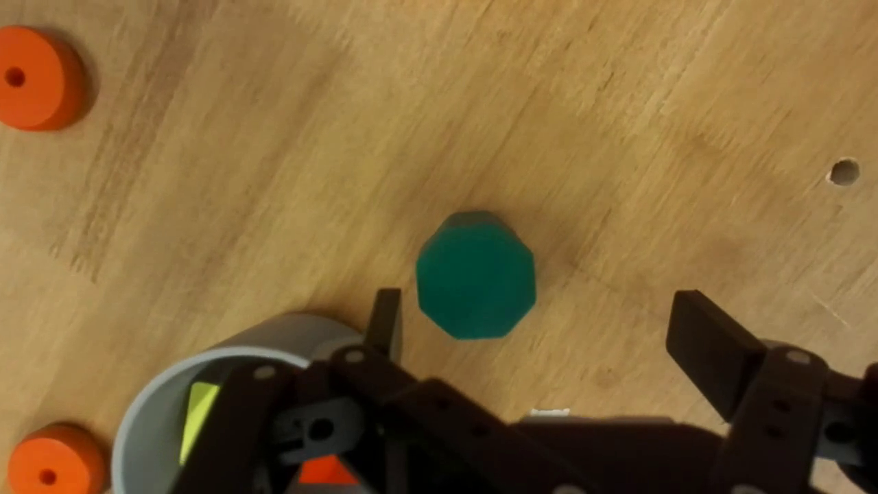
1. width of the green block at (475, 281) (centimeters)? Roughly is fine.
Close to 4 centimeters.
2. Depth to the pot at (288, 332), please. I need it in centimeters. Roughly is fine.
It's 17 centimeters away.
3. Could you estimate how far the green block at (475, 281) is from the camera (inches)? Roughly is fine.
Somewhere near 6 inches.
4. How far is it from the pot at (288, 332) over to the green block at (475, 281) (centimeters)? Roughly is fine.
Approximately 7 centimeters.
